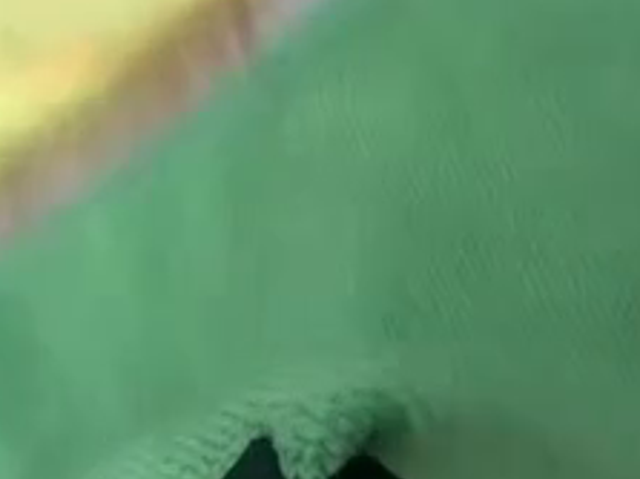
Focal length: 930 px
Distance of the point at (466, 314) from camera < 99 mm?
No.
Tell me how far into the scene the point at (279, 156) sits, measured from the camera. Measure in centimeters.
18.8 cm.
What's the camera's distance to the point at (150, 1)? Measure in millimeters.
199 mm.
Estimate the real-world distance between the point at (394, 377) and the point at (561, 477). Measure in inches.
1.3 in.
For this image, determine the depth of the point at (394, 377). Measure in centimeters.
17.3 cm.
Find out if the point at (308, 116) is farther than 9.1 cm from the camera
Yes.
